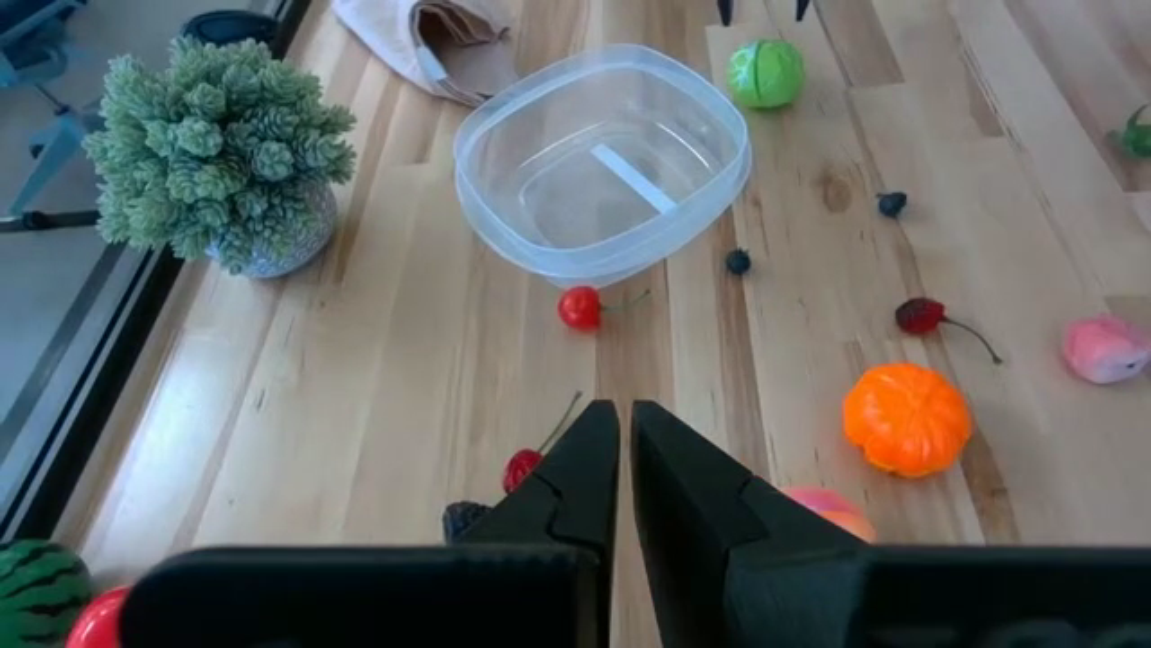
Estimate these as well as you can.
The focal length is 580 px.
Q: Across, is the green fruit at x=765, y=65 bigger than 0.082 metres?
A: No.
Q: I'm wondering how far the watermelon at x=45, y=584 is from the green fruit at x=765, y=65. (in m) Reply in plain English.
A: 0.524 metres
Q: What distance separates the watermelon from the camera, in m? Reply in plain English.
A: About 0.304 metres from the camera.
